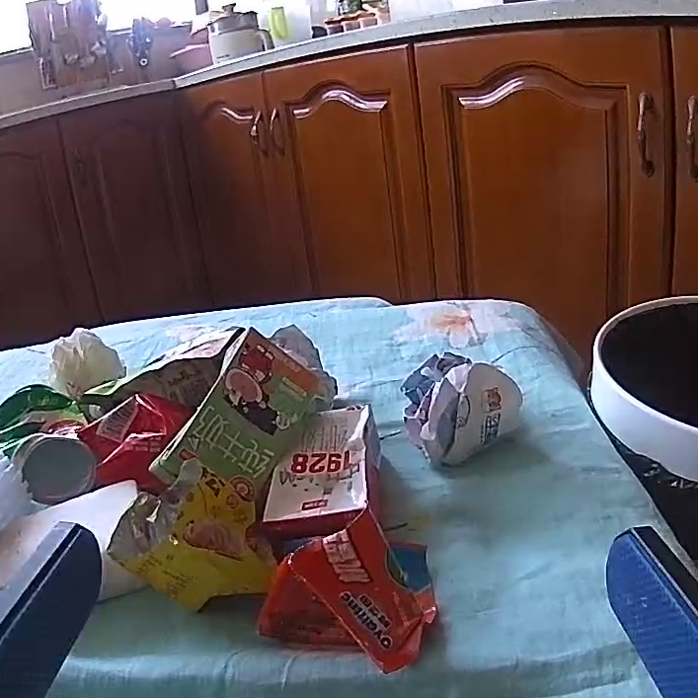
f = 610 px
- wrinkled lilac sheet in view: no
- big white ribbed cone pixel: big white ribbed cone not visible
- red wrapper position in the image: (348,589)
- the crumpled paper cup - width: 6 cm
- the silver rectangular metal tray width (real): not in view
